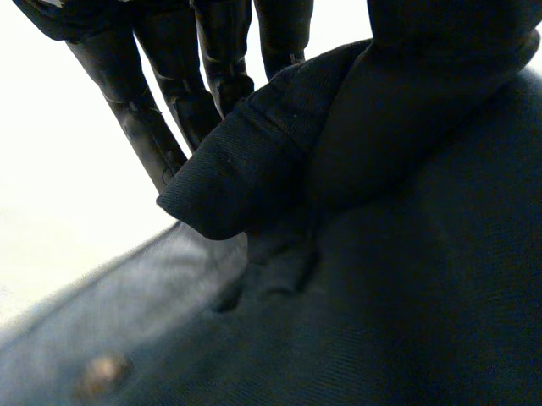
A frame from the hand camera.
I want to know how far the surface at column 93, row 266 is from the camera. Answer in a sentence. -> The range from the camera to the surface at column 93, row 266 is 22 inches.
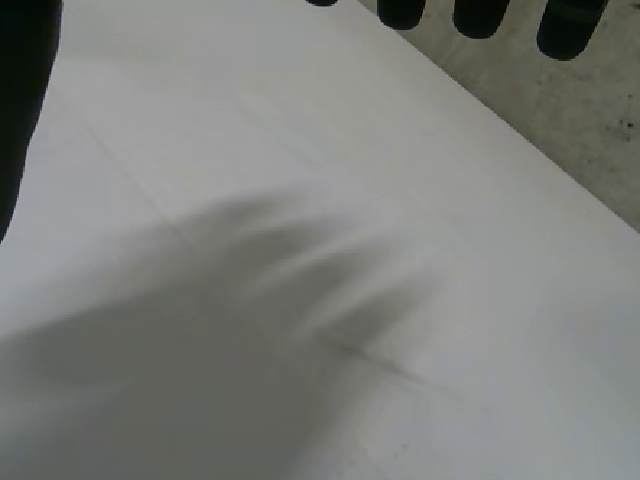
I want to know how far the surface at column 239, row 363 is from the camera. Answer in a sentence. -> The range from the camera to the surface at column 239, row 363 is 7 inches.
